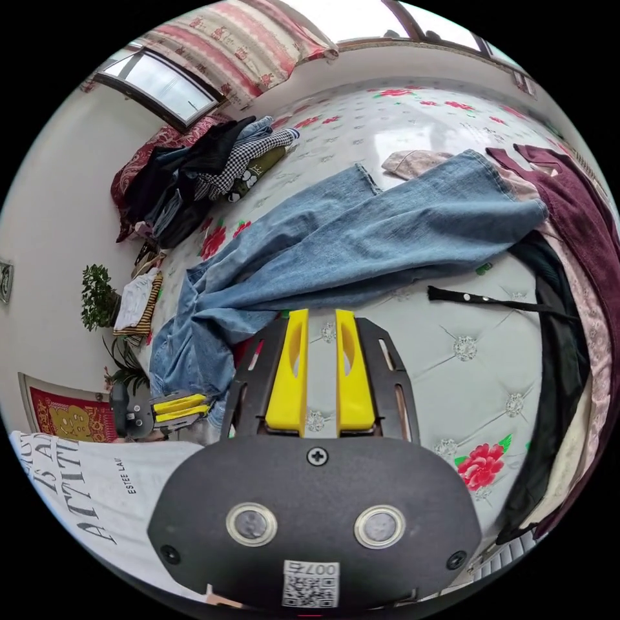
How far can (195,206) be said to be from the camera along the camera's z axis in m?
0.53

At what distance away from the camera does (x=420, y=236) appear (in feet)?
0.73

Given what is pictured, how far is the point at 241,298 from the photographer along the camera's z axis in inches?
11.74

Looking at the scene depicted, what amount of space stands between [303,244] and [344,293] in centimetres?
12.4

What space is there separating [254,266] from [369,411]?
1.090ft

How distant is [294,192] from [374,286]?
322 mm

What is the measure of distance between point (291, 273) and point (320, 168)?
1.027 feet

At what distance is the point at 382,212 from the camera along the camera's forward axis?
0.856ft

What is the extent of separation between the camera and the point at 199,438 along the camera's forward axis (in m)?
0.30

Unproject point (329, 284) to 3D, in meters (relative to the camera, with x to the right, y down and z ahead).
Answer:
(0.025, -0.043, 0.245)

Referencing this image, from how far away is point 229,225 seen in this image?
471mm

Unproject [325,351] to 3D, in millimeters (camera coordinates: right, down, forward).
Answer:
(19, 47, 242)

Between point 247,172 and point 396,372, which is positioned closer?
point 396,372

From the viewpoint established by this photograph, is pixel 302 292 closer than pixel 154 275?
Yes

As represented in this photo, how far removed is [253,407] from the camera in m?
0.06

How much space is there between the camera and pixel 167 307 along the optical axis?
53.2cm

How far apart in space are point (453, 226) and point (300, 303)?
0.26 meters

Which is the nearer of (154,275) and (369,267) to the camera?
(369,267)

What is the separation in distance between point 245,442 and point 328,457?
26 millimetres

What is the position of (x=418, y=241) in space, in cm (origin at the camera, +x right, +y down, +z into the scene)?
(15.6, -10.8, 22.3)

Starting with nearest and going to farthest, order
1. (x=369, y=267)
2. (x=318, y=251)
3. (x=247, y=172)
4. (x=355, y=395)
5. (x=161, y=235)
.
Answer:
(x=355, y=395) < (x=369, y=267) < (x=318, y=251) < (x=247, y=172) < (x=161, y=235)

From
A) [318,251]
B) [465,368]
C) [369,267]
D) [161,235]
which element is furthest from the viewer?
[161,235]

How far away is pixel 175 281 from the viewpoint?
55.5 centimetres
